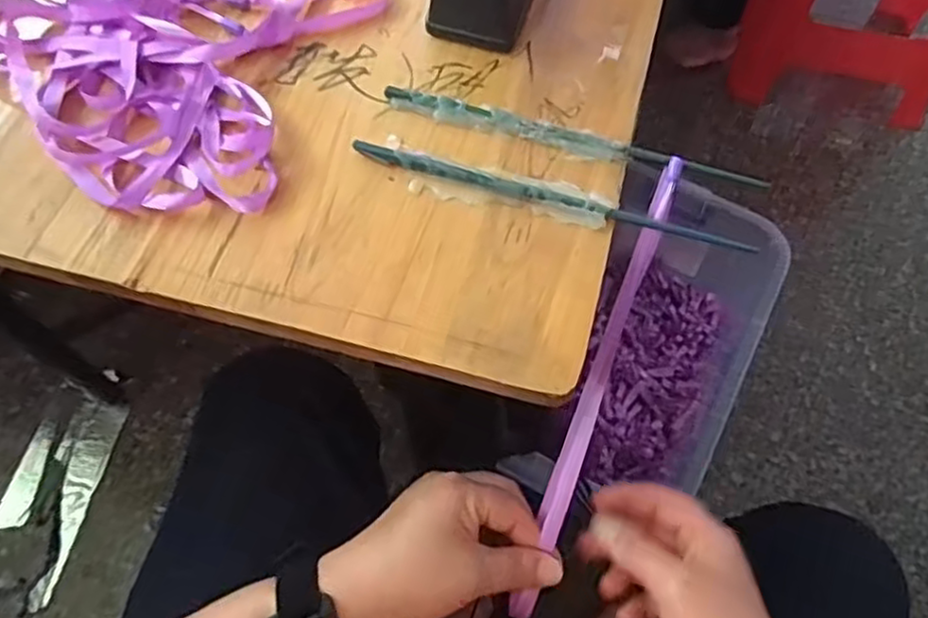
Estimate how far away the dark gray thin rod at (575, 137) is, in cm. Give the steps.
Edge pixels: (383, 91), (764, 188)
Actual size ≈ 23.7 cm
Size in the image = sqrt((764 - 383)^2 + (188 - 91)^2) = 393 px
Focal length ≈ 700 px
Depth = focal length * actual size / size in the image = 700 * 23.7 / 393 = 42.2 cm
